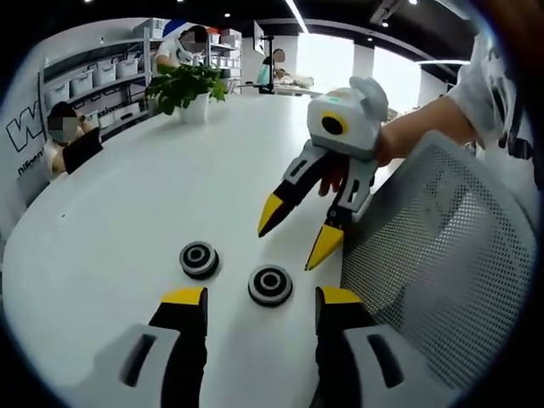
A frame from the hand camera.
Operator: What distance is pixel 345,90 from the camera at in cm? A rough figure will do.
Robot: 14 cm
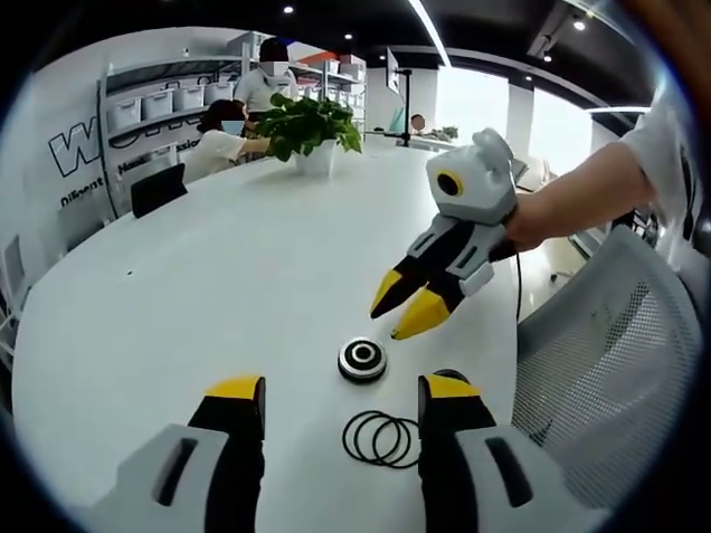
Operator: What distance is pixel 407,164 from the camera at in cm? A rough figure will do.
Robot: 98 cm
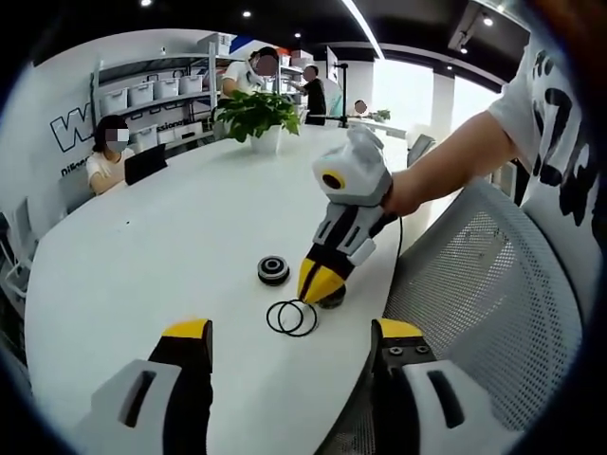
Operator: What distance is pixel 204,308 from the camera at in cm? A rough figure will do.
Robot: 23 cm
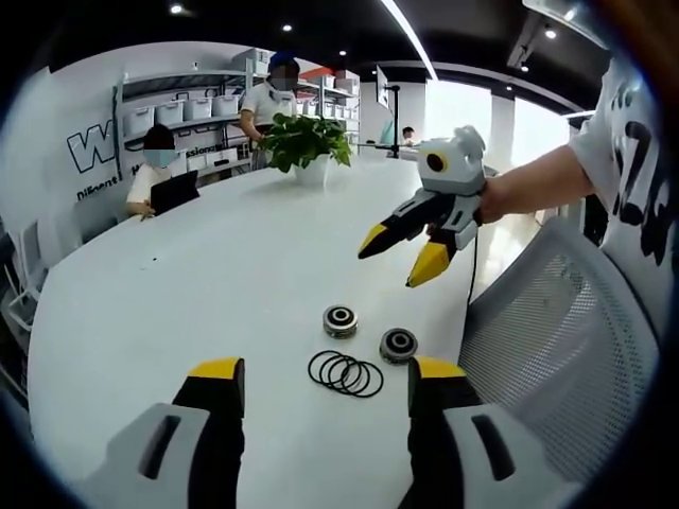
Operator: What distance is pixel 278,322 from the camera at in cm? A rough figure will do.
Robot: 27 cm
